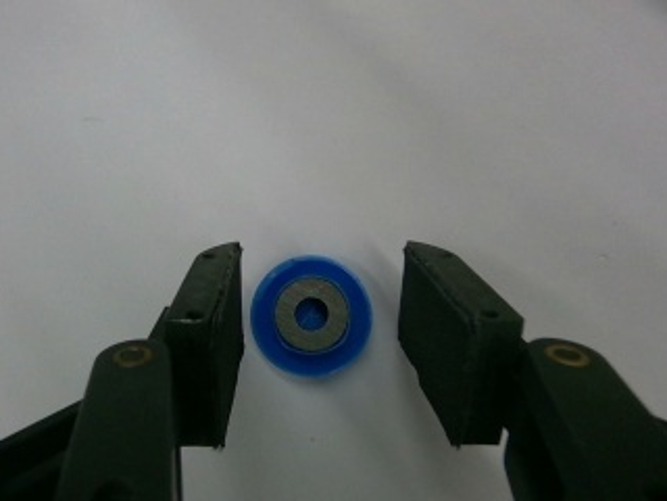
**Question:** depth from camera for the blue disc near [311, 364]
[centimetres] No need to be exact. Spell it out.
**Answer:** Eleven centimetres.

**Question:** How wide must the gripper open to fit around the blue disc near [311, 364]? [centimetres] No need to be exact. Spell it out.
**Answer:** Three centimetres.

